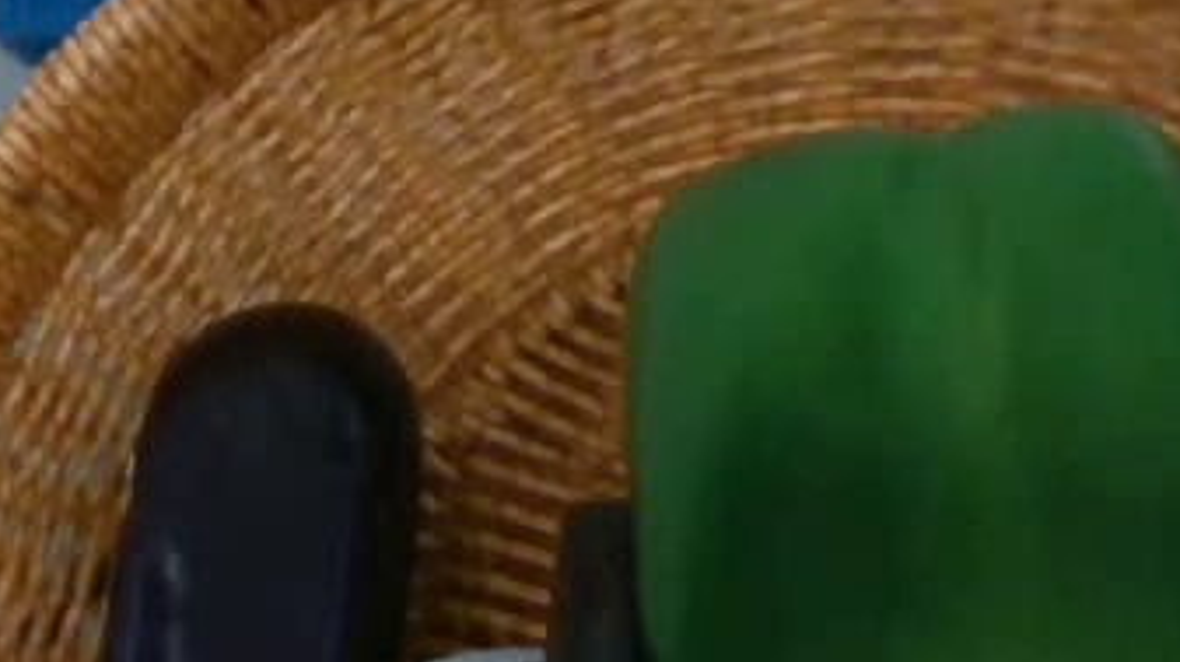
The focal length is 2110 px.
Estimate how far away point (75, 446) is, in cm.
29.8
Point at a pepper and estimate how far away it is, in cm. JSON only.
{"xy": [992, 499], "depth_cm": 15.7}
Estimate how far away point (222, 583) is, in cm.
27.5
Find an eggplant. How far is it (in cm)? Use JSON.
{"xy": [253, 565], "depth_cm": 27.5}
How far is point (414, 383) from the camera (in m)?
0.31
